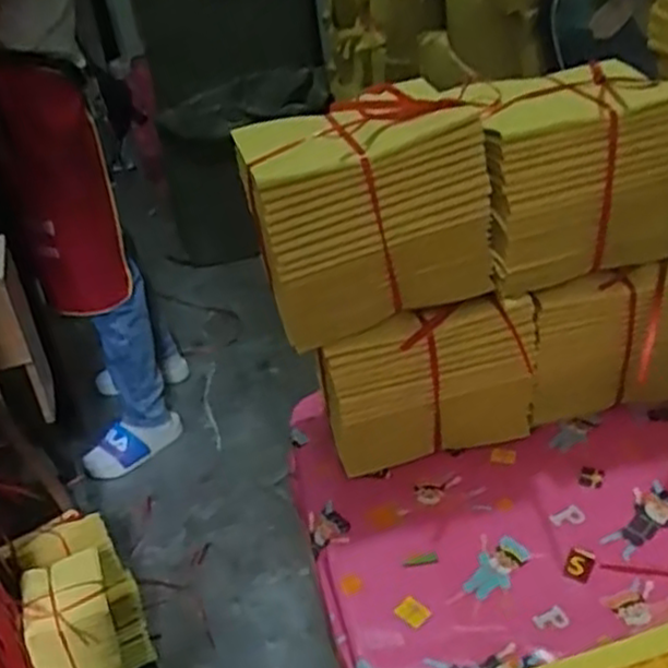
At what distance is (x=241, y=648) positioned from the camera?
1401 mm

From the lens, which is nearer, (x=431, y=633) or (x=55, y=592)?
(x=431, y=633)

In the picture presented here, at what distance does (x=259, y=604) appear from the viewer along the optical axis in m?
1.464

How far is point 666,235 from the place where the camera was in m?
0.612

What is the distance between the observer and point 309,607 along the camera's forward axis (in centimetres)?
143.7

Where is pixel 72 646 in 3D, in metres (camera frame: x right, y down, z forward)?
(-0.374, 0.448, 1.142)

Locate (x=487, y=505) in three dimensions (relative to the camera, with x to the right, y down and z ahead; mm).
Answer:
(120, 134, 622)

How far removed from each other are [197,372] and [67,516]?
674mm

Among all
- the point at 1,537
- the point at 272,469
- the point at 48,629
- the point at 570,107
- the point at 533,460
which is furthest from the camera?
the point at 272,469

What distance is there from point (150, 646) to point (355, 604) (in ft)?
3.081

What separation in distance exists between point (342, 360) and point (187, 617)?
1.009 metres

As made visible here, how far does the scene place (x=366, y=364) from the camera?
23.59 inches

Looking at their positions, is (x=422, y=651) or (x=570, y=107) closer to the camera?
(x=422, y=651)

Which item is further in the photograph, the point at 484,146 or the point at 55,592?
the point at 55,592

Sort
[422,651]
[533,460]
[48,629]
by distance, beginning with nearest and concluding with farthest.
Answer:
[422,651], [533,460], [48,629]

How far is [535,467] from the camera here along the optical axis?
2.128 ft

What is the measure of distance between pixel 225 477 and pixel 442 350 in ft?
3.808

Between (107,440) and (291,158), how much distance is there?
4.458 ft

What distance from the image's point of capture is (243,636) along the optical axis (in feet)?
4.670

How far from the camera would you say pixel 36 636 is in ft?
3.683

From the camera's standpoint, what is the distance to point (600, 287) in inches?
24.03

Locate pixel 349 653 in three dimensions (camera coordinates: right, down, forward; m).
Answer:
(0.011, 0.217, 0.540)

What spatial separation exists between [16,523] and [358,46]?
1185 mm
